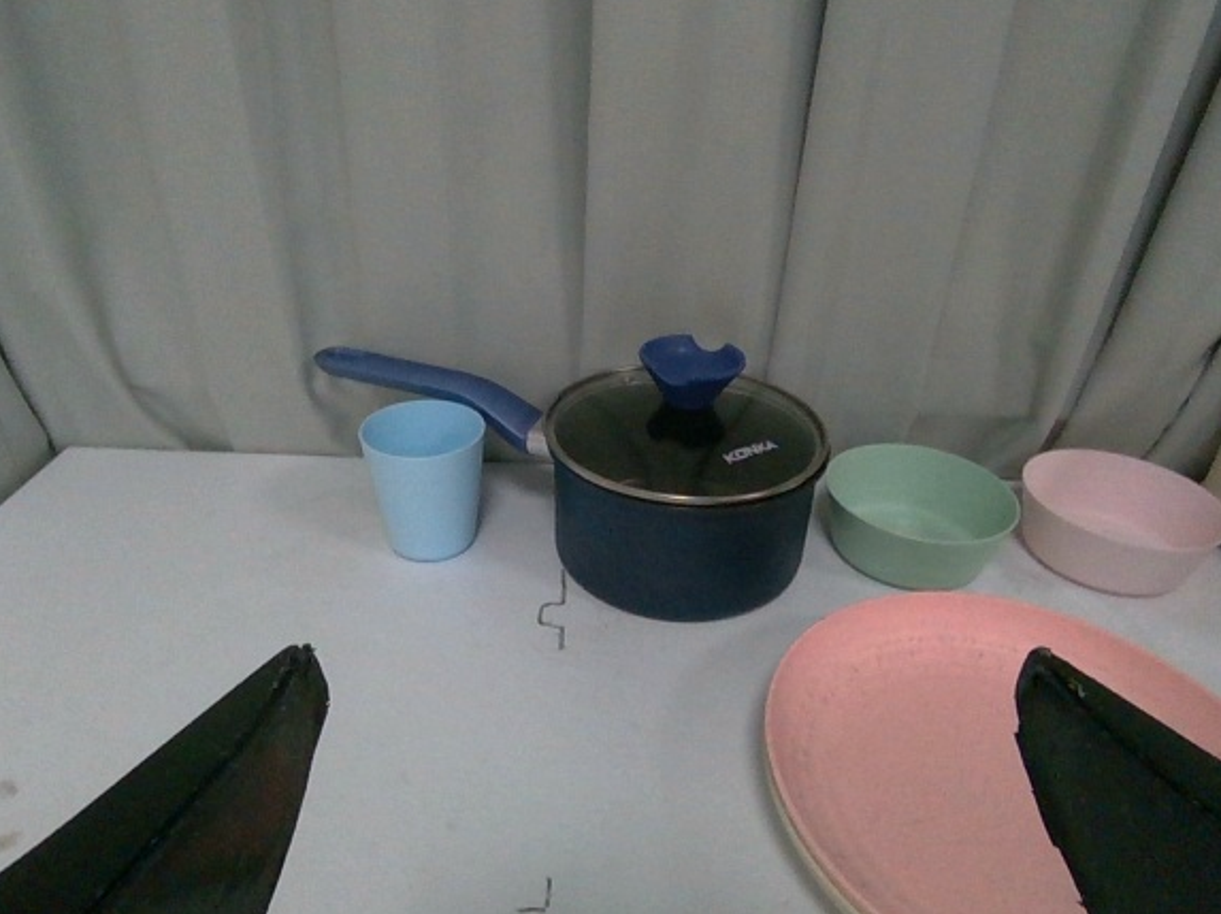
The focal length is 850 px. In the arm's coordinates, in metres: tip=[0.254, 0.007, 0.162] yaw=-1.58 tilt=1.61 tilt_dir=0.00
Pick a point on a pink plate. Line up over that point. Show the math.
Pink plate: pixel (889, 708)
Spot straight below the gripper: below the image
Gap right in the image: about 0.157 m
Gap up in the image: about 0.243 m
Image right, in the arm's axes = (cos(yaw), sin(yaw)) = (cos(-1.58), sin(-1.58)) = (-0.009, -1.000)
Image up, in the arm's axes = (-sin(yaw), cos(yaw)) = (1.000, -0.009)
Move = gap right * image right + gap up * image up = 0.157 * (-0.009, -1.000) + 0.243 * (1.000, -0.009) = (0.242, -0.159) m
Goal = tip + move = (0.254, 0.007) + (0.242, -0.159) = (0.496, -0.152) m
Length of the move = sqrt(0.242^2 + (-0.159)^2) = 0.290 m
Lined up before the move (within 0.02 m)? 0.290 >= 0.02, so no
